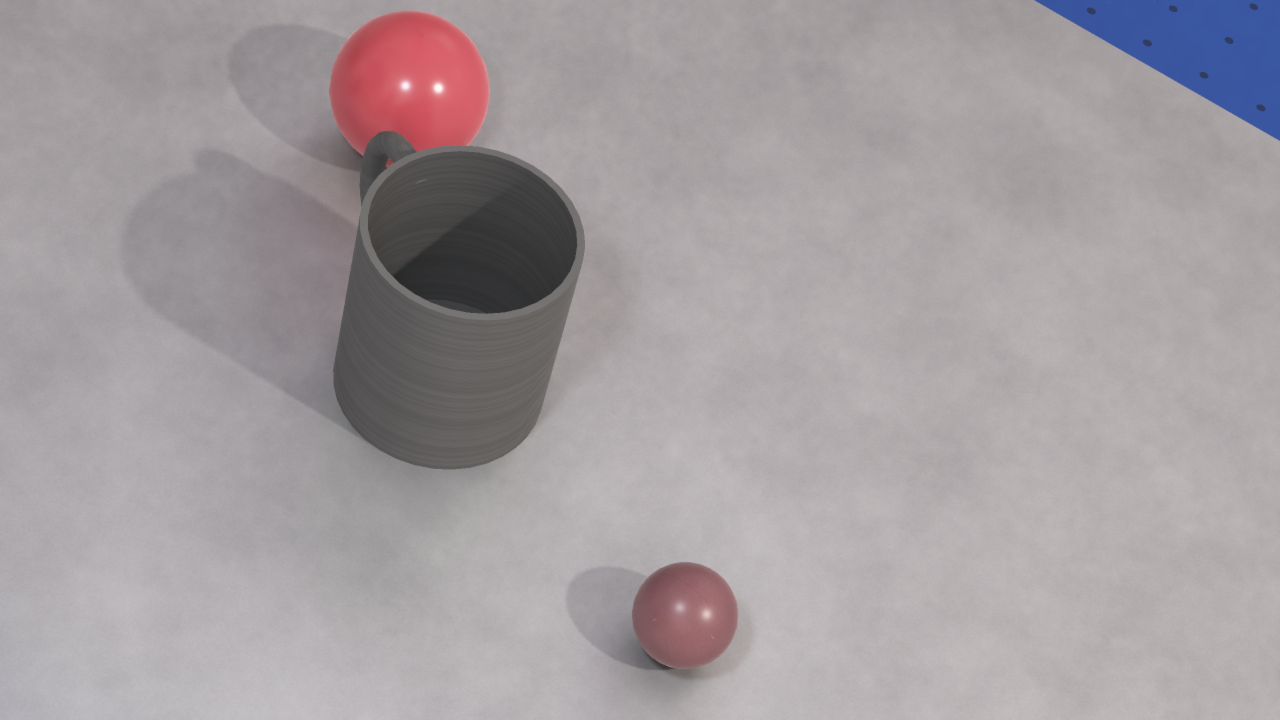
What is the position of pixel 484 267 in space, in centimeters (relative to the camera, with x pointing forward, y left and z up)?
(106.8, 6.2, 3.7)

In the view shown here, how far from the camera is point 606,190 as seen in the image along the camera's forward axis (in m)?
1.147

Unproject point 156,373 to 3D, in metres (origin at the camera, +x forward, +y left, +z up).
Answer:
(1.042, 0.189, -0.005)

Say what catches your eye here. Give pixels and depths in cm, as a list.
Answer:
- mug [464,261]: 106.8 cm

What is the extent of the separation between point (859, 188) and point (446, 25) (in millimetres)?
202

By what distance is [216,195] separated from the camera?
43.43 inches

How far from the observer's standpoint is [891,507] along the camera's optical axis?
107.3cm

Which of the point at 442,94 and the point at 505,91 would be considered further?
the point at 505,91

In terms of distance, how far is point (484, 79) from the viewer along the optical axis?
1105mm

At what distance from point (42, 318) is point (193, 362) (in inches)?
2.42

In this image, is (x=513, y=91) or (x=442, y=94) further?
(x=513, y=91)

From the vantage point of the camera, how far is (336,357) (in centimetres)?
104.9

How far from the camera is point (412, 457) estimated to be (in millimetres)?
1036

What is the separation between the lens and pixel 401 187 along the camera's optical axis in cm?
101.7

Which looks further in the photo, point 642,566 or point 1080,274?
point 1080,274

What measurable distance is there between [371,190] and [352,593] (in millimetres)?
151

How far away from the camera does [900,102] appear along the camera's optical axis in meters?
1.215

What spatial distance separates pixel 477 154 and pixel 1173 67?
1.454 metres
